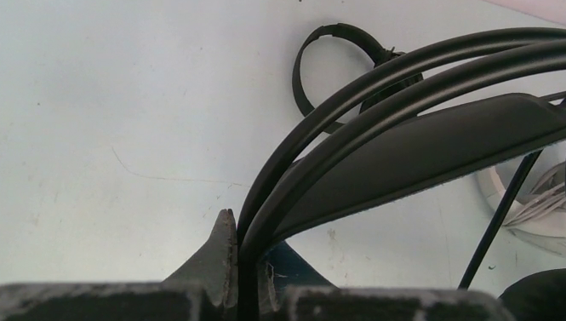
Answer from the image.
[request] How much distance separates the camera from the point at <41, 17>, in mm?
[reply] 414 millimetres
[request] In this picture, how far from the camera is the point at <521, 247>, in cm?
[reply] 53.7 centimetres
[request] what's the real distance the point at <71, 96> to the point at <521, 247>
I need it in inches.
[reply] 24.6 inches
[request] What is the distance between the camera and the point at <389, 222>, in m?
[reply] 0.482 metres
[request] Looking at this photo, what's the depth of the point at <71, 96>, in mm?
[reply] 399 millimetres
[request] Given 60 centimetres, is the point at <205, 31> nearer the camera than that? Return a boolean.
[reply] True
